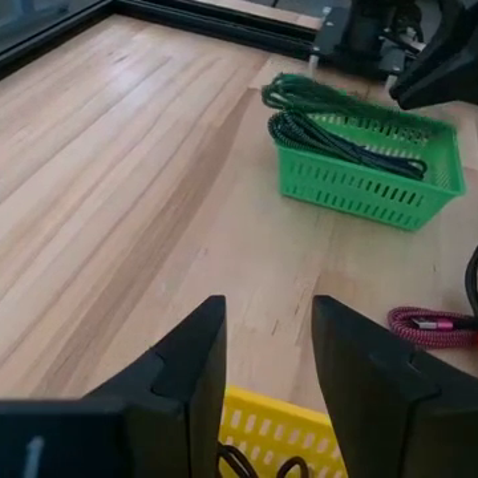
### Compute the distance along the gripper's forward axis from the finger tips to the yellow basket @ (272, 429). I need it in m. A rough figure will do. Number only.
0.06

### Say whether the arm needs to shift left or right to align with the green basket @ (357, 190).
right

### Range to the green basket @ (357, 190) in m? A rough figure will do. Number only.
0.35

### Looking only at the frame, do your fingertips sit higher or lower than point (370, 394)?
higher

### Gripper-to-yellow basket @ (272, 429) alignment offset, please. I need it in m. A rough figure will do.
0.01 right / 0.09 down

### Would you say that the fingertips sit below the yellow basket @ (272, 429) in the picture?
no

